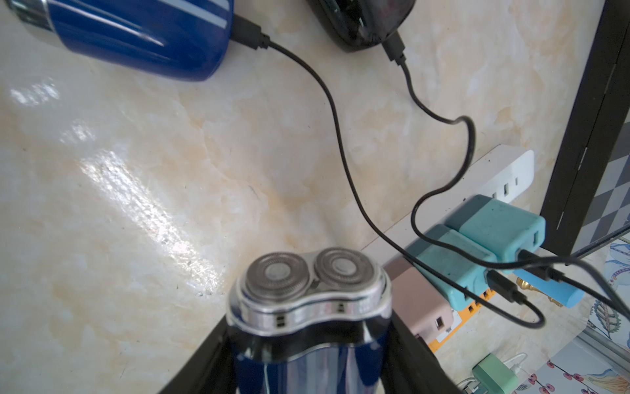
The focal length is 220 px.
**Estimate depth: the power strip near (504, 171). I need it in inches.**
around 7.4 in

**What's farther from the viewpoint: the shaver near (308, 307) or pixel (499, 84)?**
pixel (499, 84)

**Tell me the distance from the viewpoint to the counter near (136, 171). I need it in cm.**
around 12.1 cm

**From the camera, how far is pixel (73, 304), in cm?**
around 13.2 cm

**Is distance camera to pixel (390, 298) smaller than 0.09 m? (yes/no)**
yes

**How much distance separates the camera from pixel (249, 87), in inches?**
around 4.9 in

